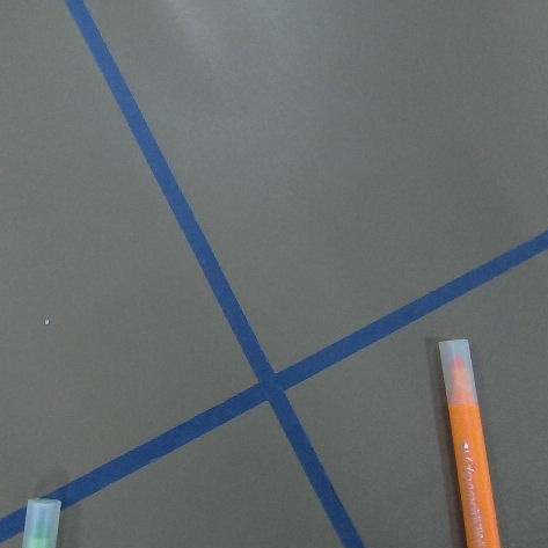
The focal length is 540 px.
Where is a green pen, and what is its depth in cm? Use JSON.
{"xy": [41, 527], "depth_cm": 24.9}
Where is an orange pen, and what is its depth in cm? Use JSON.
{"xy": [472, 465], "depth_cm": 28.3}
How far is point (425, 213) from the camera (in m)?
0.326
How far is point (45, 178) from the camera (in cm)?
29.8
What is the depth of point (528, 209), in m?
0.337
